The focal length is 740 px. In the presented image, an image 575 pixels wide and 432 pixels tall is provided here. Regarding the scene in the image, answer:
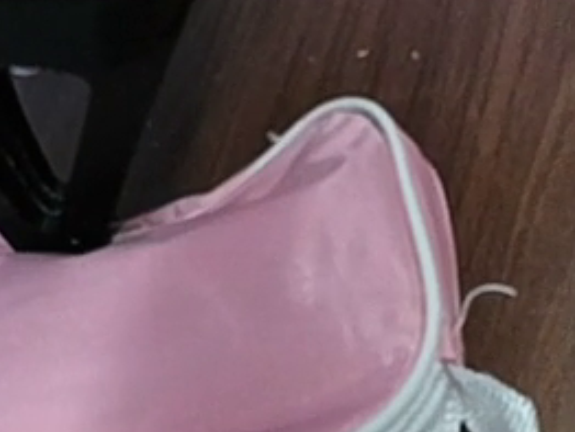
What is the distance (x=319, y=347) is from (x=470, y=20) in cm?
8.3

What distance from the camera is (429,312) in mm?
120

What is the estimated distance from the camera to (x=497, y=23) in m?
0.16

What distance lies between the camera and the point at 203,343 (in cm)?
13.3

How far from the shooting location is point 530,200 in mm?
138

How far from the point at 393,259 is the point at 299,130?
0.135 ft

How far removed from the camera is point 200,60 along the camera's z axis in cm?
18.2

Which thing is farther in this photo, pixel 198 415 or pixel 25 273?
pixel 25 273

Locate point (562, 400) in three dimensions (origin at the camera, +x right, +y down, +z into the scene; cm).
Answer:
(4.8, 3.2, 12.0)

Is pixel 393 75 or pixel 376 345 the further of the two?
pixel 393 75

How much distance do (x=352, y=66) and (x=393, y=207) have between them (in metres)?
0.05

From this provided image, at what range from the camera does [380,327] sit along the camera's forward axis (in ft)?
0.41

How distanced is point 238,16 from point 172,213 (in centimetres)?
5.8

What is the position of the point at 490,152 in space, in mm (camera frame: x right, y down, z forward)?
(41, -12, 145)

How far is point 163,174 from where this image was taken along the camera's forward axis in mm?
171

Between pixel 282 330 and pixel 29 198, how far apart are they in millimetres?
60

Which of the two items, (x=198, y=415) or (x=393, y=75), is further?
(x=393, y=75)

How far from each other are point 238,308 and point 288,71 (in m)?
0.06

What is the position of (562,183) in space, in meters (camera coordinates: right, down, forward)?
(0.053, -0.006, 0.137)

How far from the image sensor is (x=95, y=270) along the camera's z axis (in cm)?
14.7

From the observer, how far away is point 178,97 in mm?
180
